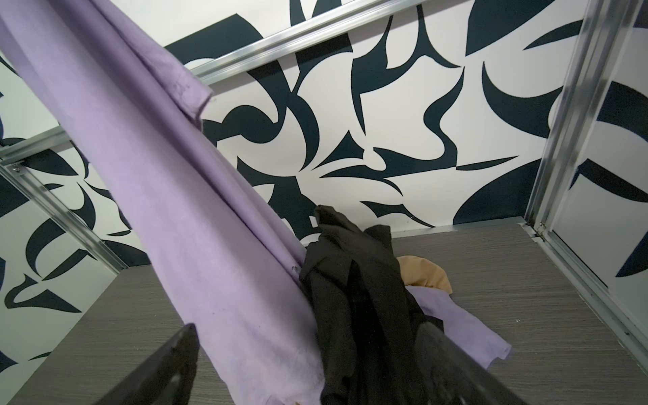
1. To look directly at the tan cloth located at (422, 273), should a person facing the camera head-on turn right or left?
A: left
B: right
A
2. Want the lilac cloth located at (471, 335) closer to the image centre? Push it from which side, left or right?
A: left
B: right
B
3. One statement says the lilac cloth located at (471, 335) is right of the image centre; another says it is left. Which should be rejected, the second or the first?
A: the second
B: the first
A
